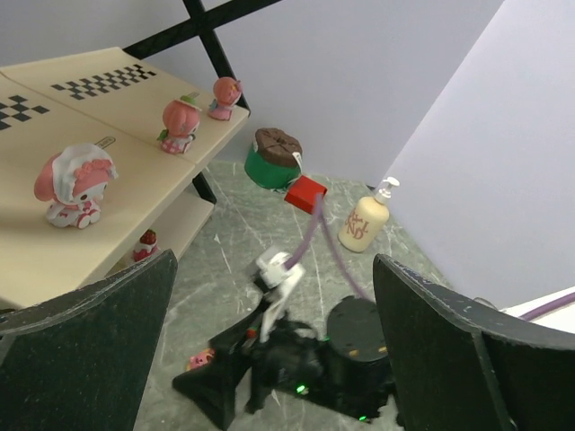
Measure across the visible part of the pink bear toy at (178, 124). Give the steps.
Physical span ≈ 3.5 cm
Endpoints: (164, 121), (197, 129)
Apparent span = √((197 − 164)² + (129 − 121)²) = 34 px
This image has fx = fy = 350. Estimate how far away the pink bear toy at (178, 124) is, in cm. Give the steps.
Depth = focal length × physical span / apparent span = 350 × 3.5 / 34 = 36.0 cm
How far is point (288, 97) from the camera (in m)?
0.865
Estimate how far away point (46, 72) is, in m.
0.427
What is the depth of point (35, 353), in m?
0.068
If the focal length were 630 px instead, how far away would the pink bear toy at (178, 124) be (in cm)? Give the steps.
Depth = focal length × physical span / apparent span = 630 × 3.5 / 34 = 64.9 cm
